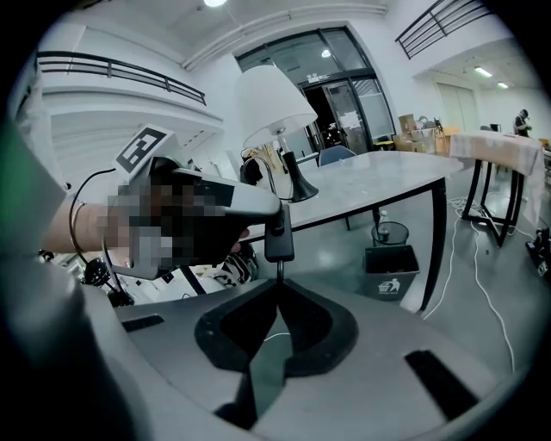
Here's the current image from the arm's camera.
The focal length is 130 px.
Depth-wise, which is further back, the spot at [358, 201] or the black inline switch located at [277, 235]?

spot at [358, 201]

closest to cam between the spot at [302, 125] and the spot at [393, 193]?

spot at [393, 193]

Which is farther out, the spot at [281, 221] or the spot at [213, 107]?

spot at [213, 107]

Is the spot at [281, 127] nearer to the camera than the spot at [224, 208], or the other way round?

spot at [224, 208]

